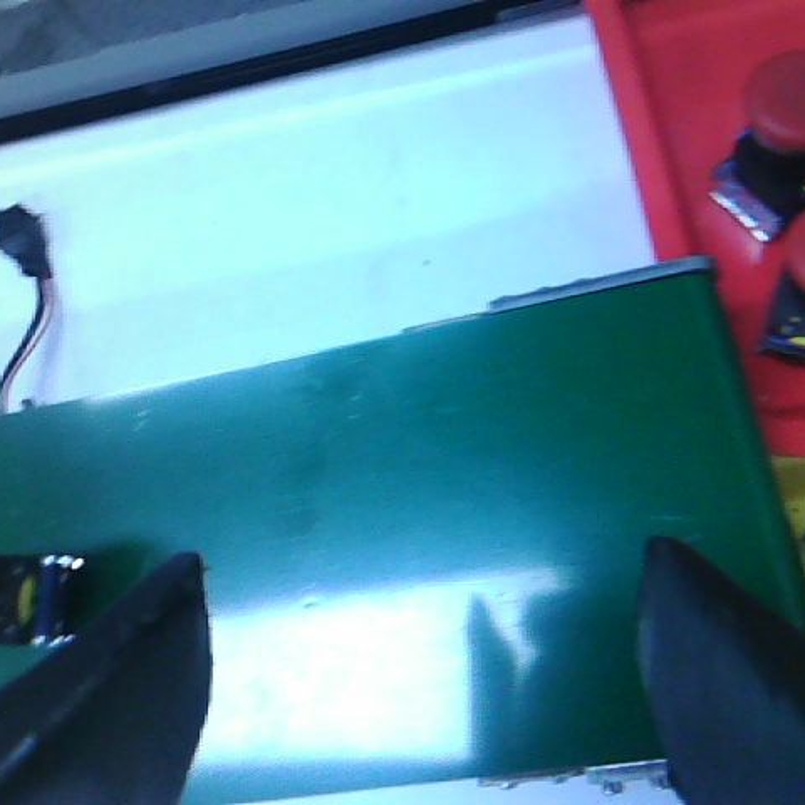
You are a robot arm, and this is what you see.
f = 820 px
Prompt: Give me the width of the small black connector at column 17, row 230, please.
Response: 0.020 meters

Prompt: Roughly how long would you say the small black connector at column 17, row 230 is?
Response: 0.037 meters

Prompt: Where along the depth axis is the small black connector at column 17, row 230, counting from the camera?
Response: 0.410 meters

